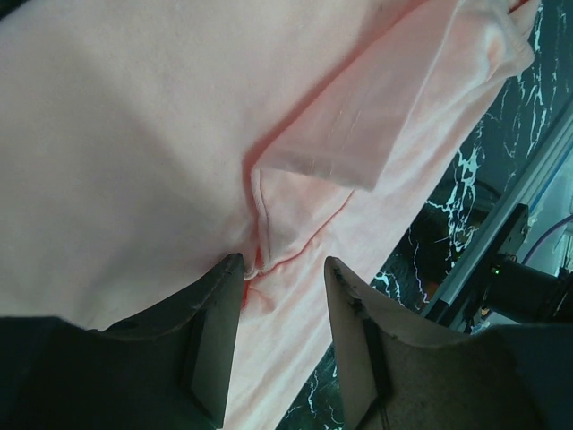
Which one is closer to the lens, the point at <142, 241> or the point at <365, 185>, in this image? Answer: the point at <142, 241>
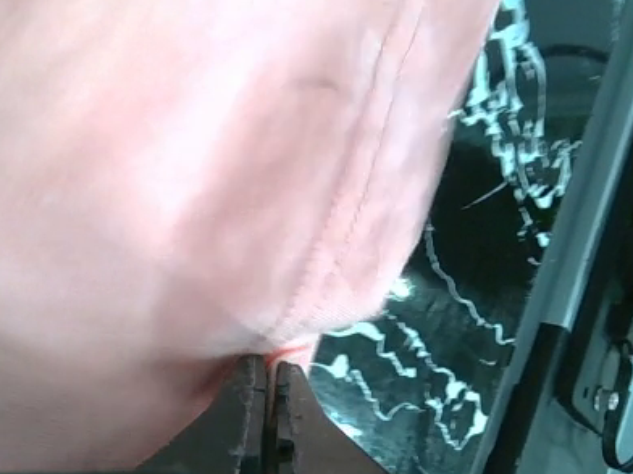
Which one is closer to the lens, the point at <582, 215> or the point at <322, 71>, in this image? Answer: the point at <322, 71>
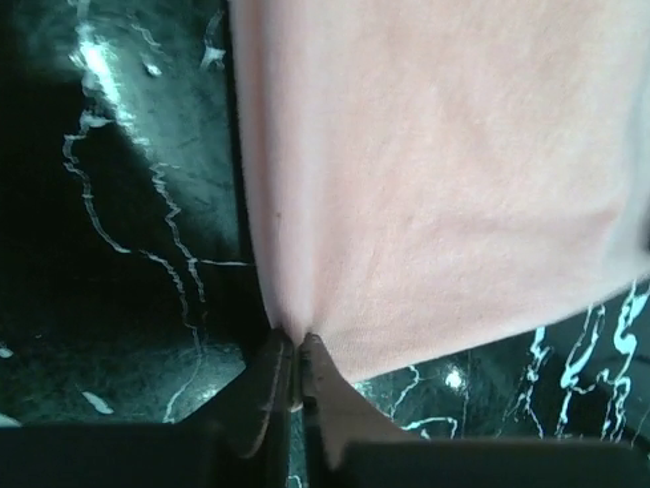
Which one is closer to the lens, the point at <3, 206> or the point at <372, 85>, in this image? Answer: the point at <3, 206>
